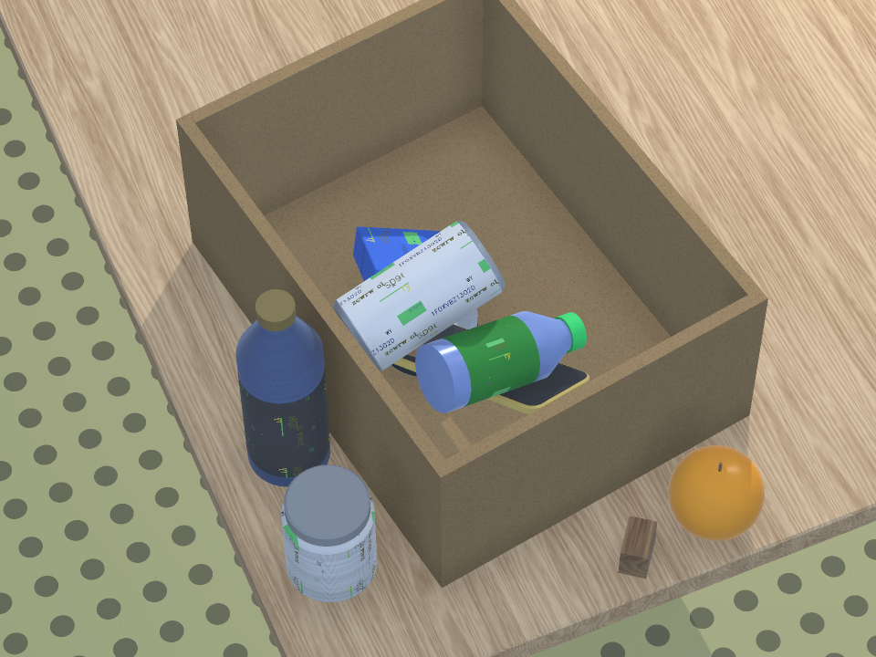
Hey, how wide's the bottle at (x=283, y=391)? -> 0.2 ft
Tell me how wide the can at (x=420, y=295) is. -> 0.2 ft
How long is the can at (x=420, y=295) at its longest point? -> 0.4 ft
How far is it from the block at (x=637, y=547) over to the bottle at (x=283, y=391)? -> 1.0 ft
